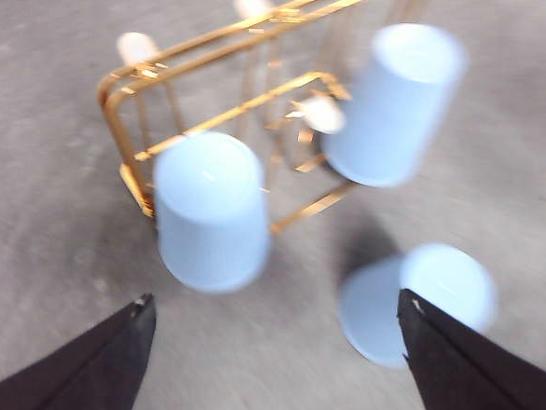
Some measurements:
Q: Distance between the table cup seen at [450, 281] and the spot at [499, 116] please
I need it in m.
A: 0.297 meters.
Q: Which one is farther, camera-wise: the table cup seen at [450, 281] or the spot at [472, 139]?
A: The spot at [472, 139].
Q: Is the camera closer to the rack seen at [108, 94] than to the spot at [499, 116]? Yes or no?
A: Yes.
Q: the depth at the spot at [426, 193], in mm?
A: 415 millimeters.
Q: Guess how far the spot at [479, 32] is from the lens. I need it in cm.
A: 50.8 centimeters.
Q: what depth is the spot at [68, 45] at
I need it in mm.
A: 435 millimeters.
